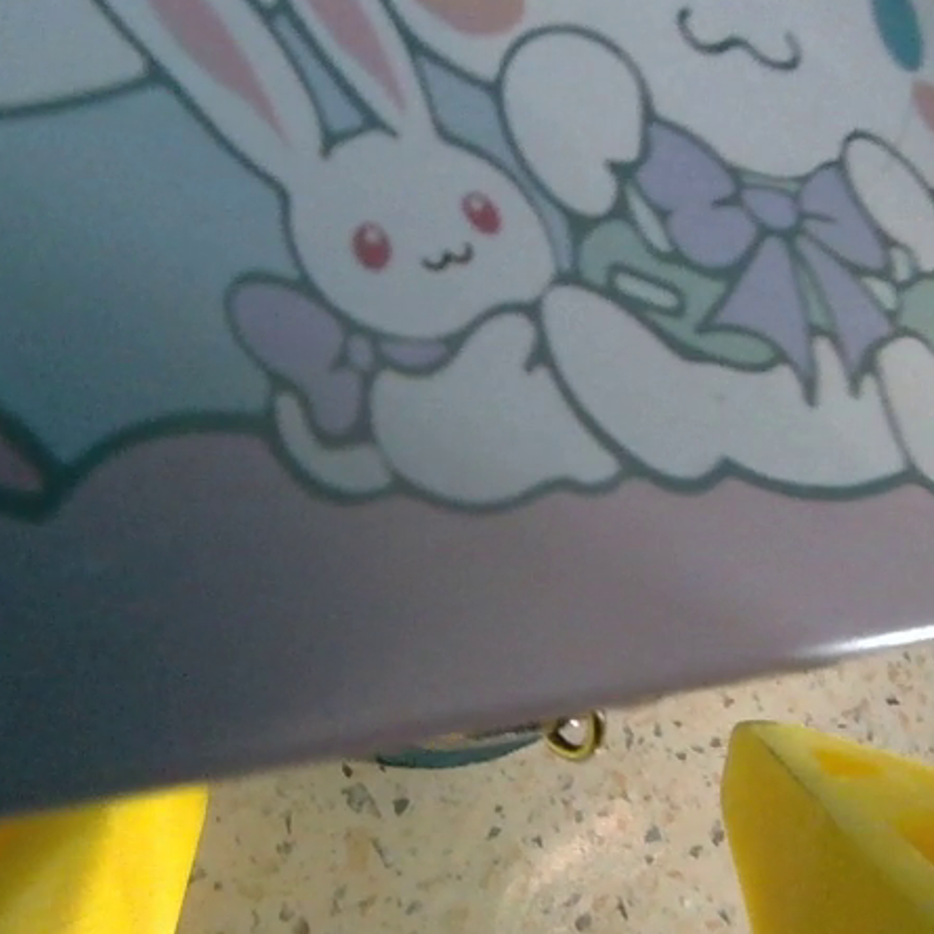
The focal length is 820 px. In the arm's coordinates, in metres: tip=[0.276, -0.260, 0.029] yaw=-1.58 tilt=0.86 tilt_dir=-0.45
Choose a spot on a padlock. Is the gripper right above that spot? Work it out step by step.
Padlock: at (473, 752)
Spot straight below the gripper: (402, 753)
Offset right in the picture ≈ 0.010 m
Offset up in the picture ≈ 0.000 m
Picture right, in the arm's axes = (cos(yaw), sin(yaw)) = (cos(-1.58), sin(-1.58)) = (-0.009, -1.000)
Picture up, in the arm's axes = (-sin(yaw), cos(yaw)) = (1.000, -0.009)
Move = offset right × picture right + offset up × picture up = 0.010 × (-0.009, -1.000) + 0.000 × (1.000, -0.009) = (0.000, -0.010) m
Target = tip + move = (0.276, -0.260) + (0.000, -0.010) = (0.276, -0.270) m
Length of the move = √(0.000² + (-0.010)²) = 0.010 m
Lined up (within 0.02 m)? 0.010 < 0.02, so yes
